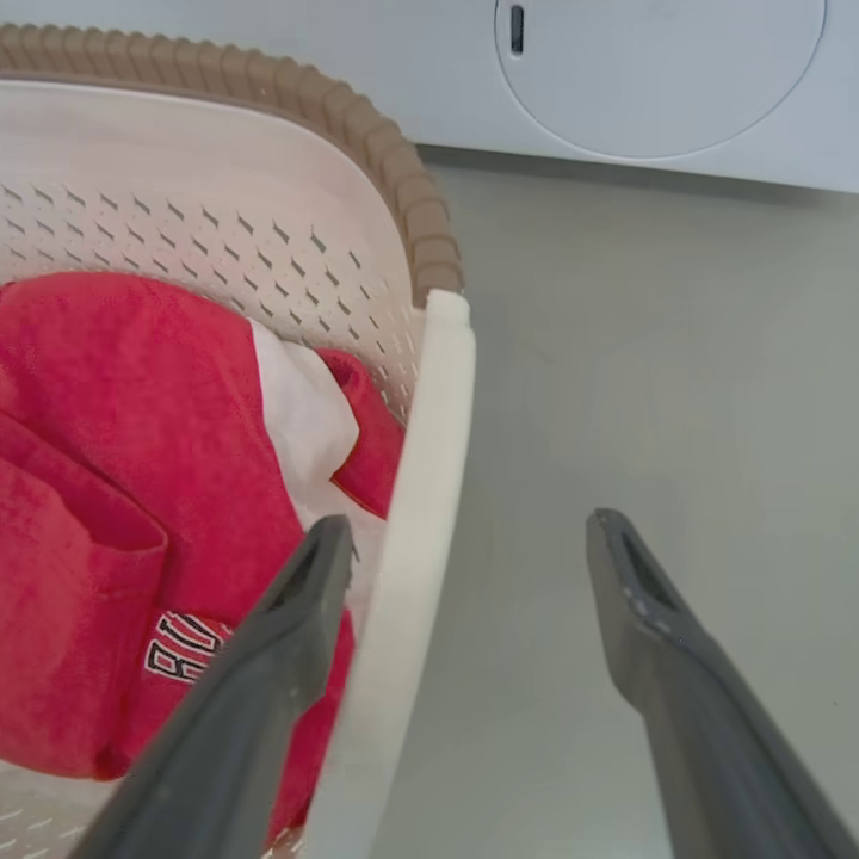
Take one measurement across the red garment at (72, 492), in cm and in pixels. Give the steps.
Actual size: about 16.5 cm
Edges: (11, 761), (122, 276)
Size in the image = sqrt((122 - 11)^2 + (761 - 276)^2) = 498 px
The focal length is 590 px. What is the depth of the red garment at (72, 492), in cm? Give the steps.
Distance = focal length * actual size / size in the image = 590 * 16.5 / 498 = 19.5 cm
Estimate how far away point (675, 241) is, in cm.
27.7
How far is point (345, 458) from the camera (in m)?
0.200
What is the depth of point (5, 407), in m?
0.193
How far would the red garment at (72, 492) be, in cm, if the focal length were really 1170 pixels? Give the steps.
Distance = focal length * actual size / size in the image = 1170 * 16.5 / 498 = 38.8 cm
